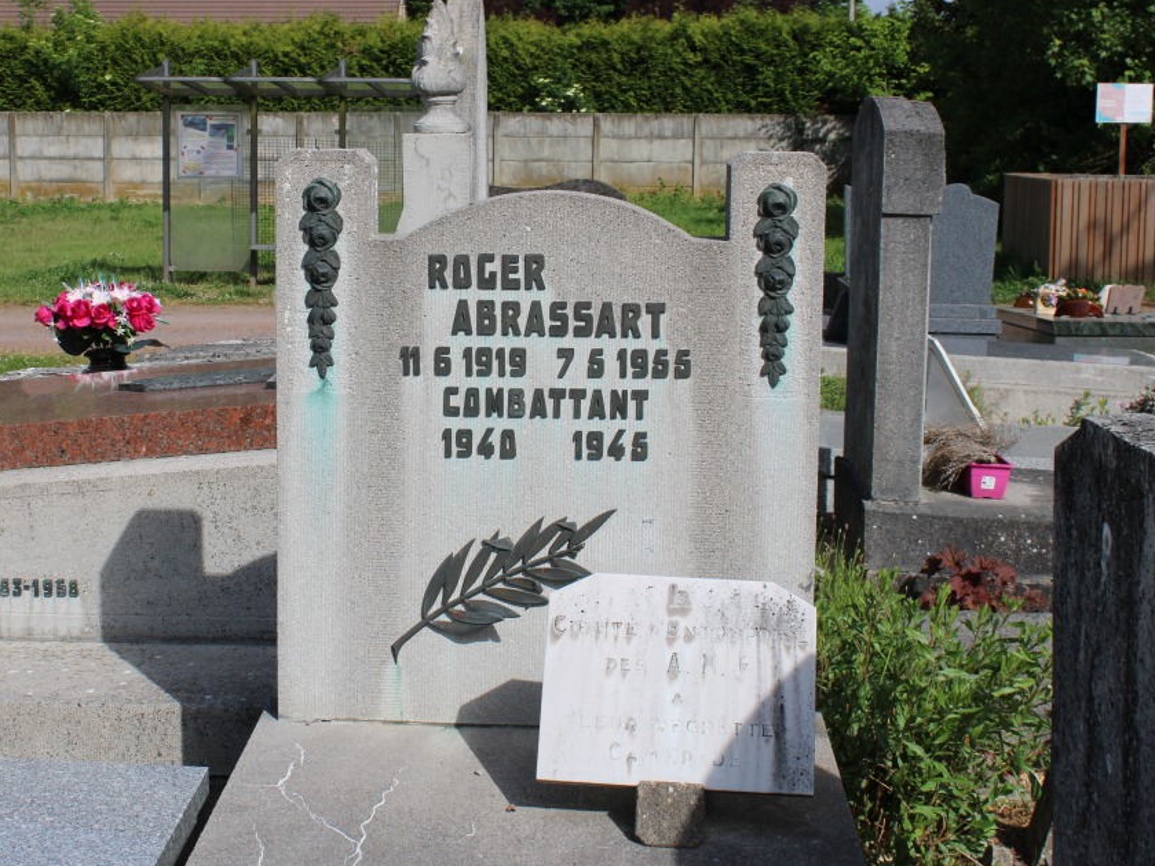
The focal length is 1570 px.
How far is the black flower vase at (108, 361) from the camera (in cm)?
739.1
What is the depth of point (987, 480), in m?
7.125
